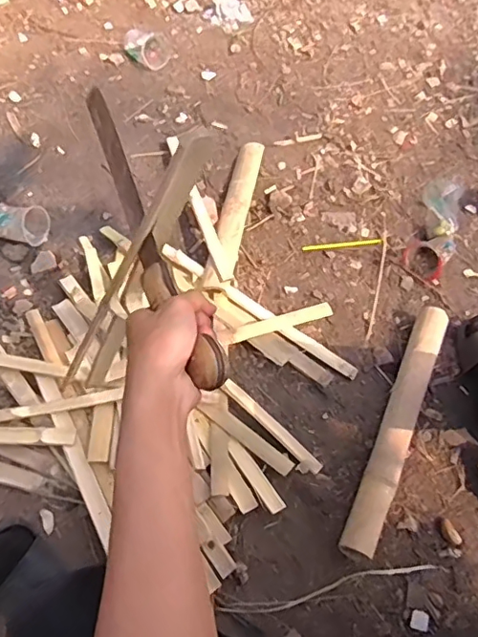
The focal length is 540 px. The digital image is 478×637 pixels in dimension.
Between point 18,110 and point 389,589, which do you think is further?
point 18,110

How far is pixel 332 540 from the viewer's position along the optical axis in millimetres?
958

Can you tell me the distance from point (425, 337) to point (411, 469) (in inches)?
11.10

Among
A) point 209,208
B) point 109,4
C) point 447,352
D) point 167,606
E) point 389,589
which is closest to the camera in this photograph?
point 167,606

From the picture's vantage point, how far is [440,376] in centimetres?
113.6

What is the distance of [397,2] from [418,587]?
1.90m

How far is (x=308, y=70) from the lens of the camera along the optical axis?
1692 millimetres

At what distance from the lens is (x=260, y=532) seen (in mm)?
956

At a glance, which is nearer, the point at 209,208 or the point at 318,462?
the point at 318,462

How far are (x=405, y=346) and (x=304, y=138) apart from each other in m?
0.69

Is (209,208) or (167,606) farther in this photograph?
(209,208)

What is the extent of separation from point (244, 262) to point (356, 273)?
26.6cm

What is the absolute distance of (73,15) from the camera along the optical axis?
1776mm

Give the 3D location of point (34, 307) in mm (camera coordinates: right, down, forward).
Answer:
(-444, -23, 1169)

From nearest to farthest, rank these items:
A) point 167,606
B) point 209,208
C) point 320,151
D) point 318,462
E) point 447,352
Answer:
point 167,606, point 318,462, point 447,352, point 209,208, point 320,151

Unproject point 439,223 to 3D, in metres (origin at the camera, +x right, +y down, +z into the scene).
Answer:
(0.486, -0.229, 1.313)

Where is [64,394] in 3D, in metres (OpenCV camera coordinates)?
(-0.334, 0.147, 1.023)

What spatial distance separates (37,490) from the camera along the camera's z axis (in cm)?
95.8

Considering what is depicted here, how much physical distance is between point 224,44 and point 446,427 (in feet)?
4.47

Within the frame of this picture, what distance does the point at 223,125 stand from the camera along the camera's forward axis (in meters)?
1.55

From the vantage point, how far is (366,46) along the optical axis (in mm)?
1780

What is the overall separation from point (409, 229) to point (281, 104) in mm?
560

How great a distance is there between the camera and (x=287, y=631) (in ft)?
2.85
